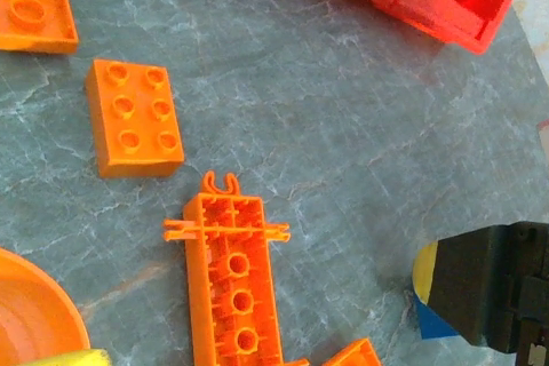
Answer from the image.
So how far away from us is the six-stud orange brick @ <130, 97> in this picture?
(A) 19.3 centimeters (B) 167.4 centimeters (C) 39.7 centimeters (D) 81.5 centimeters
A
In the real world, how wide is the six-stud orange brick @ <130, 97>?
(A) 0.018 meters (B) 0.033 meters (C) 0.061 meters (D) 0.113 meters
B
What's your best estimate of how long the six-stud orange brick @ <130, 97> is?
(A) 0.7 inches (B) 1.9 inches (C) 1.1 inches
B
